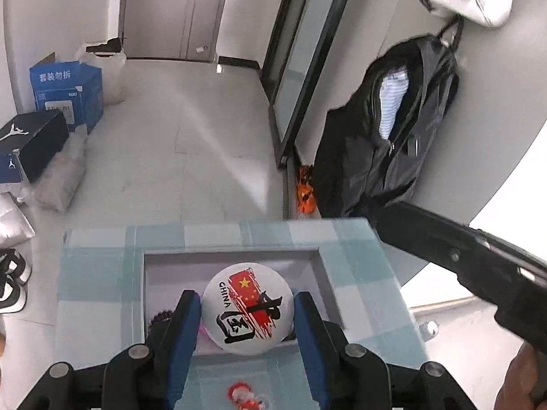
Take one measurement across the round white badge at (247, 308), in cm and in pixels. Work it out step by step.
Actual span ≈ 4.2 cm
Edges: (247, 262), (247, 354)
Apparent span = 354 − 262 = 92 px
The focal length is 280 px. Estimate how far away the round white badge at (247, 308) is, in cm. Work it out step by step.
Depth = focal length × actual span ÷ apparent span = 280 × 4.2 ÷ 92 = 12.8 cm
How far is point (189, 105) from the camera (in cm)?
141.4
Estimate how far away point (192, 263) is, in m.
0.266
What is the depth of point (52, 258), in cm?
68.7
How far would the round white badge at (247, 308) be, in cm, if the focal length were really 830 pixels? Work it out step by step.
Depth = focal length × actual span ÷ apparent span = 830 × 4.2 ÷ 92 = 37.9 cm
